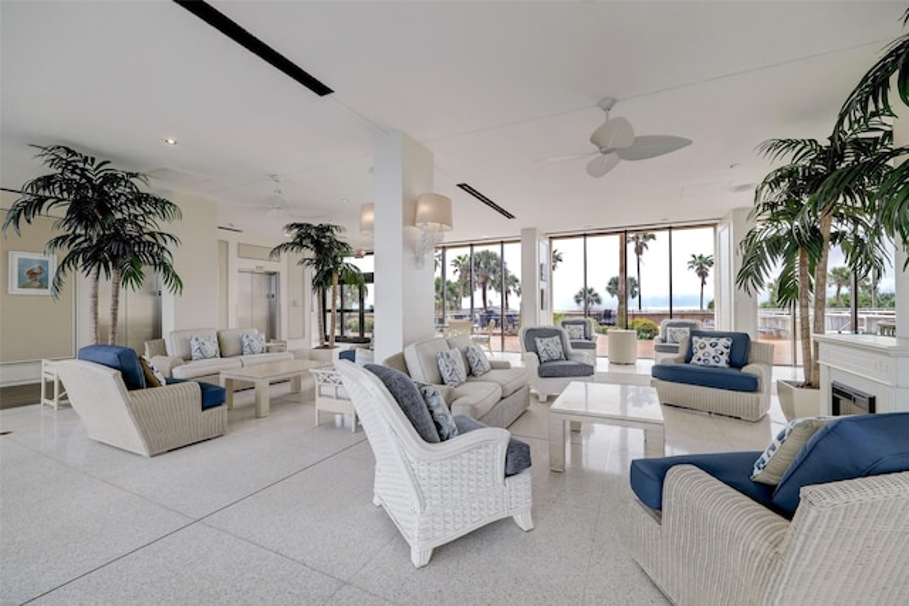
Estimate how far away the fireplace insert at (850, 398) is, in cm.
304.7
